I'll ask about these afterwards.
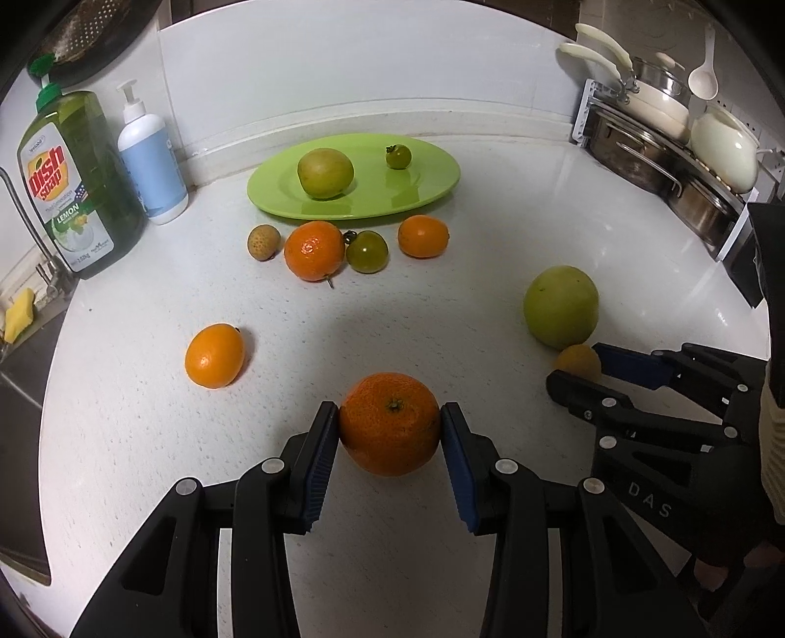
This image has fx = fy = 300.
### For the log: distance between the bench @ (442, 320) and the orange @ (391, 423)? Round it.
Somewhere around 10 cm.

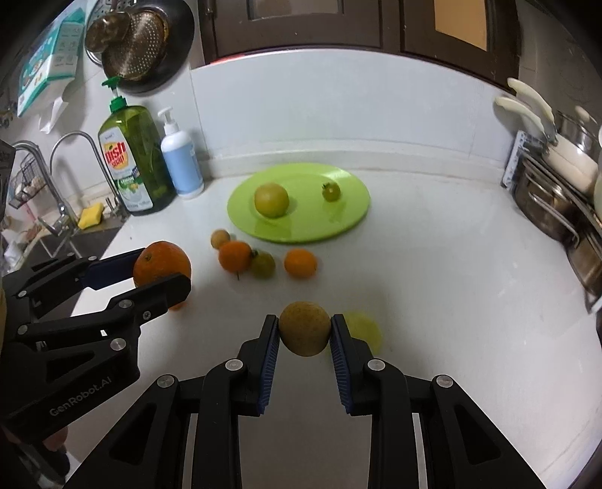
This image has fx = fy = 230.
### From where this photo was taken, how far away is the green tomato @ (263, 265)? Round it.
Somewhere near 26 cm.

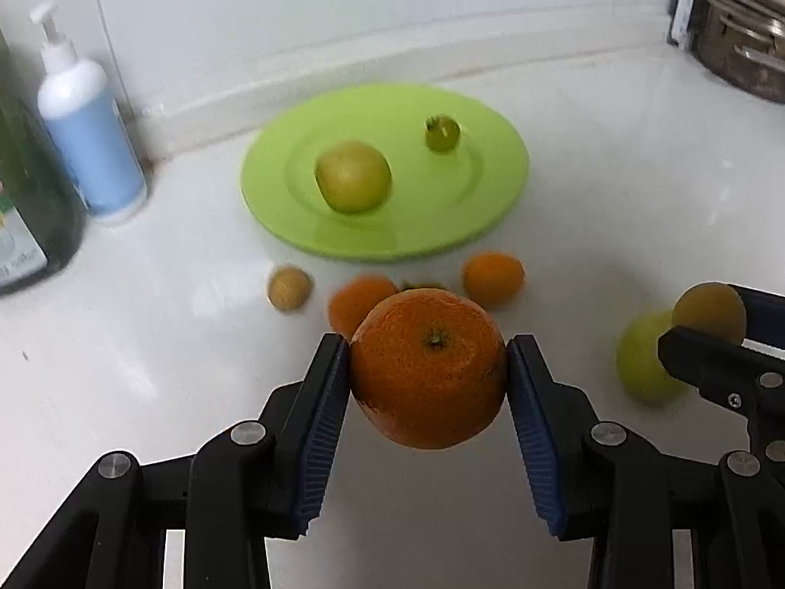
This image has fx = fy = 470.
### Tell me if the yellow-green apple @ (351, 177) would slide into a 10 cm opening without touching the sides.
yes

